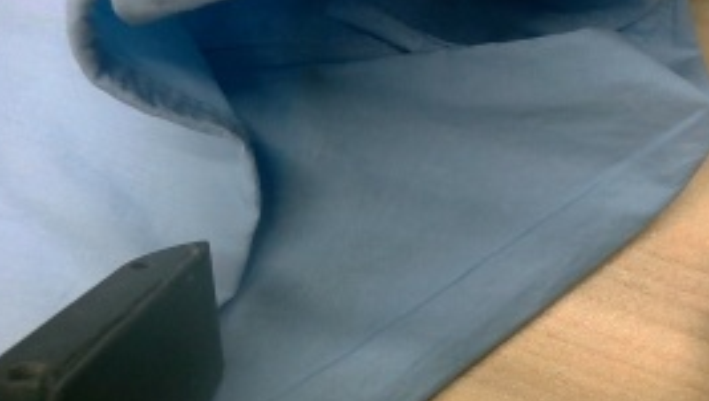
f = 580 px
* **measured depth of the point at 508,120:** 10 cm
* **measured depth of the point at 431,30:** 11 cm
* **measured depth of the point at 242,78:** 11 cm
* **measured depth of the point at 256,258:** 9 cm
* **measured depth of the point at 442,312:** 9 cm
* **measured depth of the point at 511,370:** 9 cm
